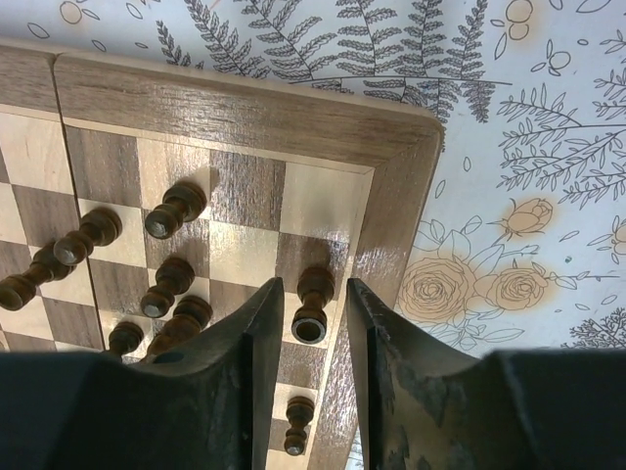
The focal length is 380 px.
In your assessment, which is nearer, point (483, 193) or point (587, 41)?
point (587, 41)

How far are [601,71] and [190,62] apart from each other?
15.9 centimetres

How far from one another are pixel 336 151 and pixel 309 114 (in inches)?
0.65

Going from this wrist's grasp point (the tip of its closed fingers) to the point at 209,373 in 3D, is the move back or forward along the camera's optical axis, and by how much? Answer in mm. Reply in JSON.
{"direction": "back", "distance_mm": 86}

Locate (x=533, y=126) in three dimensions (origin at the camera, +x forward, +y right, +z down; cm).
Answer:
(15.3, 8.7, -4.5)

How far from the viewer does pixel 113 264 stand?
17.7cm

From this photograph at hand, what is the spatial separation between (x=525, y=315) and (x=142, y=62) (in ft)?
0.698

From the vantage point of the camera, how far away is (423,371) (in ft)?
0.195

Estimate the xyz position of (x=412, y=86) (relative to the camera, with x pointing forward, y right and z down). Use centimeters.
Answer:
(15.1, 3.8, -6.0)

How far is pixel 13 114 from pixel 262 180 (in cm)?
10.0

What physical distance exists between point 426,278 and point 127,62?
16.1cm

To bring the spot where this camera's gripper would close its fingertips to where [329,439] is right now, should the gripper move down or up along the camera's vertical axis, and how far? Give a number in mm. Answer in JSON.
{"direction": "down", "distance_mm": 98}

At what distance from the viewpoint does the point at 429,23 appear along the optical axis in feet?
0.459

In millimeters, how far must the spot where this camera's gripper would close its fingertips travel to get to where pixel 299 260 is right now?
20

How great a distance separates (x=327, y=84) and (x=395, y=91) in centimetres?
2.8

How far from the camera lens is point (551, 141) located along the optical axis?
0.155 metres

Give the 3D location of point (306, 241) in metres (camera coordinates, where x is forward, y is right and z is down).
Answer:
(0.161, -0.004, 0.001)

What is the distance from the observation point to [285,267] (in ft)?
0.552

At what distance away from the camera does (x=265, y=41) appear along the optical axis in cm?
14.9

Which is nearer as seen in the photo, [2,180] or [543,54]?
[543,54]

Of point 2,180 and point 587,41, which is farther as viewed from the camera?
point 2,180

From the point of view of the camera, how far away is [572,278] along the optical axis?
0.184 meters

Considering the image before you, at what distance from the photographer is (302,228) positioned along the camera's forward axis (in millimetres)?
158

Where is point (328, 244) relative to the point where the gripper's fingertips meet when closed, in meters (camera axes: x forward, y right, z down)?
(0.011, 0.006, -0.017)

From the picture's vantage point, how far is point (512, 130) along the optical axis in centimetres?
15.5
